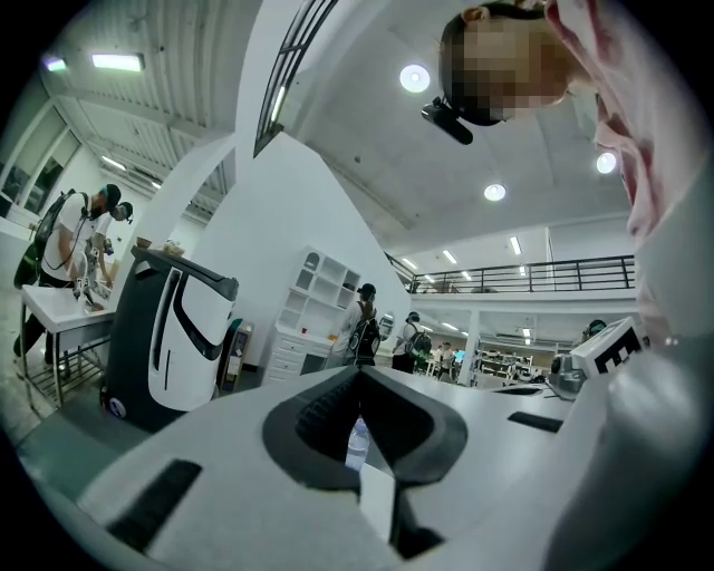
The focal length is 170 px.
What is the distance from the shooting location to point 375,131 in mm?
3669

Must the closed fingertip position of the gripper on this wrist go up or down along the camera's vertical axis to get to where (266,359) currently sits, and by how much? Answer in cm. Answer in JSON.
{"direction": "down", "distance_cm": 79.9}

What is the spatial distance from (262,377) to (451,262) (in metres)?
8.371

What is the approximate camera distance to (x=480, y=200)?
446.6 cm

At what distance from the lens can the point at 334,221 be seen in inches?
102.25

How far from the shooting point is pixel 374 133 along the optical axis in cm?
373.8

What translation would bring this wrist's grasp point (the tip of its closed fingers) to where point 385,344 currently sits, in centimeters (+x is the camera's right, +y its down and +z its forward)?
(55.3, 112.1, 299.8)

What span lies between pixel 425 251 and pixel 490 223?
9.314 feet

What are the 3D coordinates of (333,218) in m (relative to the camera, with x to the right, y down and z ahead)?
(-0.376, -1.057, 2.588)

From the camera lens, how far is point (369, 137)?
12.829 feet

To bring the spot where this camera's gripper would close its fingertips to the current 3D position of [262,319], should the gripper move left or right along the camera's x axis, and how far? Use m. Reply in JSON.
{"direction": "left", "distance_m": 1.197}

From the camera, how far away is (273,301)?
2.034 m

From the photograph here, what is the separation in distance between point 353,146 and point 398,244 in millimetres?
4591

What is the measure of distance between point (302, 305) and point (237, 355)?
1.002 metres

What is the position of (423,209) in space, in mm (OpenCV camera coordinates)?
(2552, -2841, 5841)

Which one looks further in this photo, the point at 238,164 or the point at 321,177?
the point at 321,177

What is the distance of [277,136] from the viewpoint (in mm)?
2087

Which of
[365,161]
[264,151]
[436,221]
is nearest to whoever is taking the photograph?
[264,151]

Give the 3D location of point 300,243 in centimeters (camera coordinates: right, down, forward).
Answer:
(-78.6, -56.3, 227.0)

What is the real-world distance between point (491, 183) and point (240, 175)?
609.7cm

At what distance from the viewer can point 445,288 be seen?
5.568 metres

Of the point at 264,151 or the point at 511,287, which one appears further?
the point at 511,287

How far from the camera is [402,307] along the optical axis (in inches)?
135.01

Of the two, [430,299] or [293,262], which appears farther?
[430,299]

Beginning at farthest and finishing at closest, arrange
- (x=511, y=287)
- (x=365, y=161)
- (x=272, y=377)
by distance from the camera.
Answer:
(x=365, y=161) → (x=511, y=287) → (x=272, y=377)

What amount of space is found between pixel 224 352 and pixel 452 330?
776.7cm

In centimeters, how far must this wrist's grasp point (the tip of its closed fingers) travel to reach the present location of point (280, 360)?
182.4
